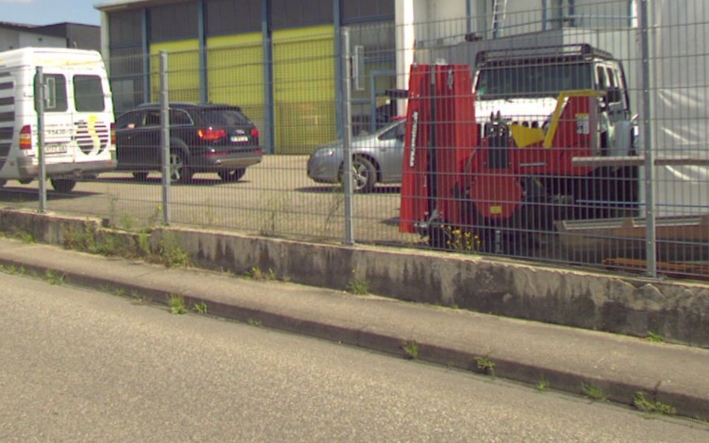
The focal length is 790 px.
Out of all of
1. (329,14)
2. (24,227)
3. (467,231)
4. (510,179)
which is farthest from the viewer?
(329,14)

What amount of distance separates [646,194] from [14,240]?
7762 millimetres

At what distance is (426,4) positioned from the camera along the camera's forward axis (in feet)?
89.2

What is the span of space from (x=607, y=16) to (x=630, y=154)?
17.0 meters

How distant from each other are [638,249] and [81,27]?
45.2m

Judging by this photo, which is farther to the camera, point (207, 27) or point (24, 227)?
point (207, 27)

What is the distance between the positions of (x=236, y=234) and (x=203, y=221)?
5.79 feet

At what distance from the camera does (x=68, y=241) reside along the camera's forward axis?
9322 mm

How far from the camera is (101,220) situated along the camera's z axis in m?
9.17

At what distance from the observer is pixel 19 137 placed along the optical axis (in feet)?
40.3

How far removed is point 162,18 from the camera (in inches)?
1219

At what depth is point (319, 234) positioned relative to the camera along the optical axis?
765 cm

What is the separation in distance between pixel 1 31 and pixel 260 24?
29.3 m

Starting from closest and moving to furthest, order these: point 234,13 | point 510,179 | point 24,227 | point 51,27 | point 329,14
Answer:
point 510,179 → point 24,227 → point 329,14 → point 234,13 → point 51,27

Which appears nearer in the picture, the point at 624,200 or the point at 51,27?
the point at 624,200

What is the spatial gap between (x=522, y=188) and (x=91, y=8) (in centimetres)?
2891

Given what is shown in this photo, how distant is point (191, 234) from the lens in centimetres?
816

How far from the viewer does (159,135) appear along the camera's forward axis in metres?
8.45

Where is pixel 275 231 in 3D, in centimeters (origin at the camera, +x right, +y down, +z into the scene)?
(-88, 10, 852)

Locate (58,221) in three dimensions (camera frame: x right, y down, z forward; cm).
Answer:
(-371, 1, 959)

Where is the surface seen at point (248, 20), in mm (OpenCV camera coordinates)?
(-4025, -7359, 28896)

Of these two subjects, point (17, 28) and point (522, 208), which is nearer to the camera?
point (522, 208)

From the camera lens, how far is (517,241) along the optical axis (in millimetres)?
6865
